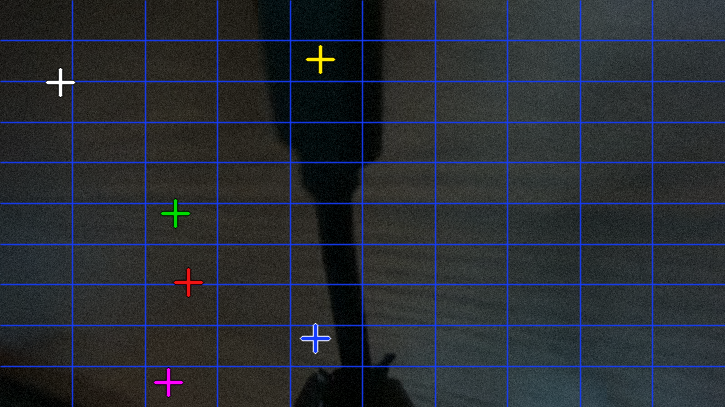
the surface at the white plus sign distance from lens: 12.5 inches.
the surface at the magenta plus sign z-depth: 13.1 inches.
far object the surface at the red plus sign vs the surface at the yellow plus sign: The surface at the red plus sign.
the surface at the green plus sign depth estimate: 11.9 inches.
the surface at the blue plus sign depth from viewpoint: 11.2 inches.
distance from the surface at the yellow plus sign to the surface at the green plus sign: 9.7 inches.
